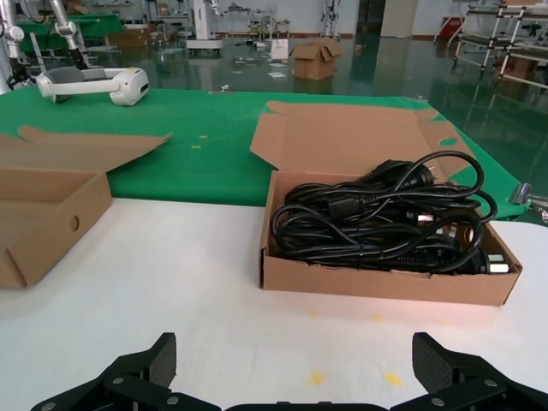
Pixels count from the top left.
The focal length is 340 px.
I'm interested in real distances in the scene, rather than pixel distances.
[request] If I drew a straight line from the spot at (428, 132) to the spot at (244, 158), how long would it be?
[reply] Around 12.3 inches.
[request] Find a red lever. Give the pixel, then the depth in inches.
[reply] This image doesn't seem to have a red lever in it.
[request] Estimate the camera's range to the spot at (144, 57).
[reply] Around 202.2 inches.
